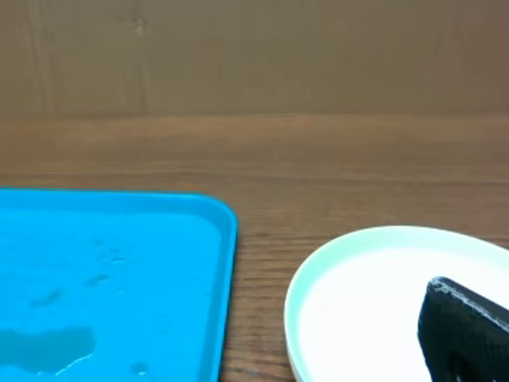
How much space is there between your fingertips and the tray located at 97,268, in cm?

The Euclidean distance from the gripper fingertips to the tray located at 97,268 is 29.6 cm.

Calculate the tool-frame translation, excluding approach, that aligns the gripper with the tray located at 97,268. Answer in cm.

To line the gripper up with the tray located at 97,268 in its own frame, it should move 7.8 cm left and 18.0 cm down.

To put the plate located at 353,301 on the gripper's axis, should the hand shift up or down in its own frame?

For pointing at the plate located at 353,301, the required vertical shift in gripper coordinates is down.

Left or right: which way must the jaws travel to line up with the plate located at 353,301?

In this image, the plate located at 353,301 sits on the gripper's right.

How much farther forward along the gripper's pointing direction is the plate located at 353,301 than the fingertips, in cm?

The axial distance from the jaws to the plate located at 353,301 is 16.4 cm.

